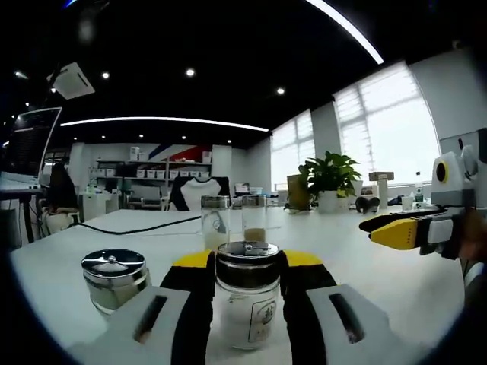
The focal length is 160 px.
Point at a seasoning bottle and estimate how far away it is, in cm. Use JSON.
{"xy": [253, 203], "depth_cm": 32.8}
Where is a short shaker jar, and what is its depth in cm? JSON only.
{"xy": [215, 207], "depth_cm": 27.7}
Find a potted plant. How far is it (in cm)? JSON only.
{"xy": [325, 176], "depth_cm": 85.0}
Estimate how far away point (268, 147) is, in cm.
472.7
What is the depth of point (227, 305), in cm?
9.1
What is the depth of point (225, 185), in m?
1.21
